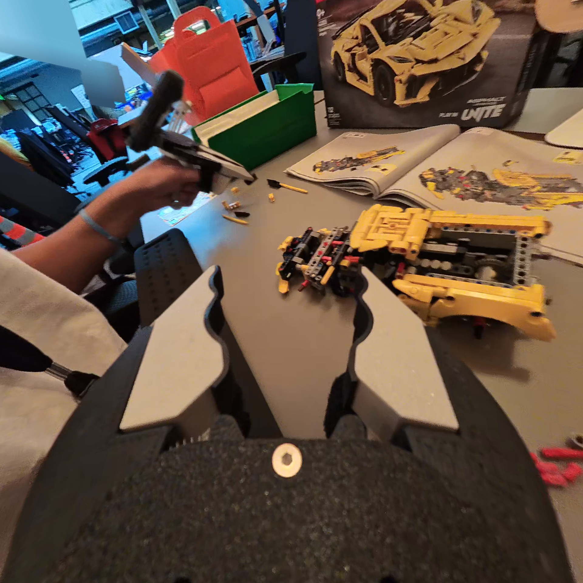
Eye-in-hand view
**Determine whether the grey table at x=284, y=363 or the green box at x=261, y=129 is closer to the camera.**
grey table

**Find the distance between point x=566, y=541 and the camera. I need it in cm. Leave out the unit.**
12.7

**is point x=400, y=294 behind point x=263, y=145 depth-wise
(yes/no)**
No.

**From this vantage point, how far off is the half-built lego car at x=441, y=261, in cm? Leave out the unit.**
22.3

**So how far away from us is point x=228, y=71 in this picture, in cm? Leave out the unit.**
92.9

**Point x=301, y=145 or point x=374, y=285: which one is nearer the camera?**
point x=374, y=285

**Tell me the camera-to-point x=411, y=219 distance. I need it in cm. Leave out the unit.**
22.4

